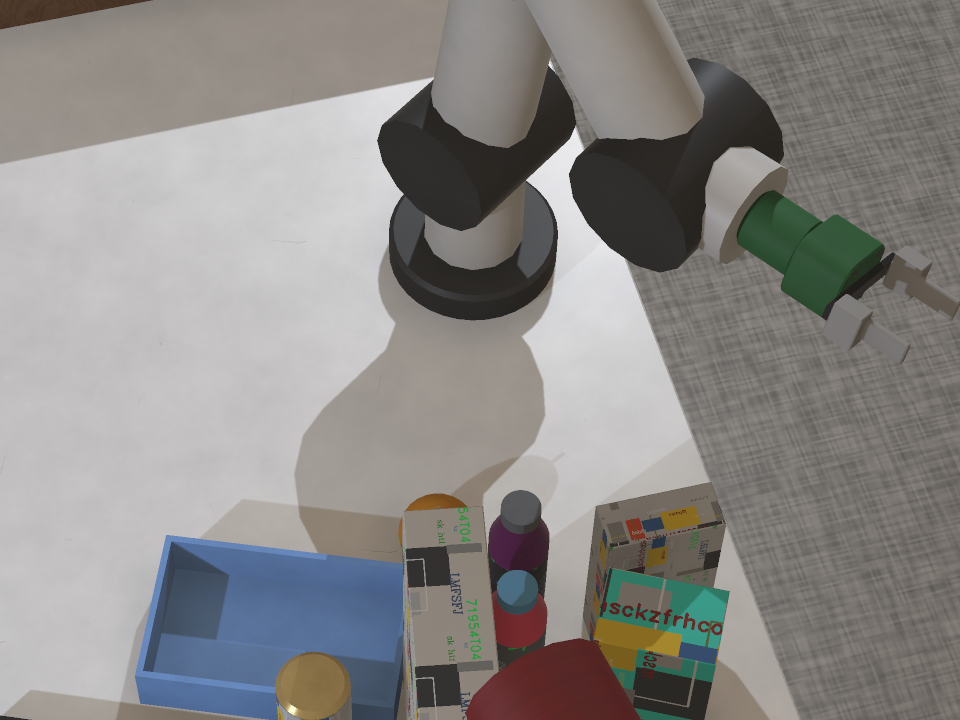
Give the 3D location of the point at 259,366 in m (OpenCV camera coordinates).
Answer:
(-0.181, 0.005, 2.139)

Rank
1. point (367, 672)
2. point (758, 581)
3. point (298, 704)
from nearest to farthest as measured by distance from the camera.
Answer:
1. point (298, 704)
2. point (367, 672)
3. point (758, 581)

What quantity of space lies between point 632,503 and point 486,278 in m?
0.34

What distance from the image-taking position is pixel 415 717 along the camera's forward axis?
172.6cm

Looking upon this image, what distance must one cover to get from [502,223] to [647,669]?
0.45 meters

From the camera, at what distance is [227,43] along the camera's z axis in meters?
2.33

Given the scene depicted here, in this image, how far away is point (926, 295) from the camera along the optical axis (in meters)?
1.86

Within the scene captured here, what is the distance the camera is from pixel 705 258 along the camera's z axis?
2952 millimetres

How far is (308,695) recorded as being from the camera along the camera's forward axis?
1.83 m

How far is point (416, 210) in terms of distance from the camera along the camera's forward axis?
2187 mm

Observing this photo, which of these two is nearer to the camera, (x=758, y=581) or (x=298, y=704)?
(x=298, y=704)

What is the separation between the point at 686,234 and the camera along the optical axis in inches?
72.71

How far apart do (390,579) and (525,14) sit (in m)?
0.45

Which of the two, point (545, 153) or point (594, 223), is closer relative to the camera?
point (594, 223)

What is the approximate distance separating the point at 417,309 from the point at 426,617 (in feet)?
1.69

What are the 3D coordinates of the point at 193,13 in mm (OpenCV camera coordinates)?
(-258, -312, 2347)

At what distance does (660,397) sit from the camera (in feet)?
6.99

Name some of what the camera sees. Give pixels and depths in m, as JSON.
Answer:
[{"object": "bottle", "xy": [519, 539], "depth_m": 1.919}]
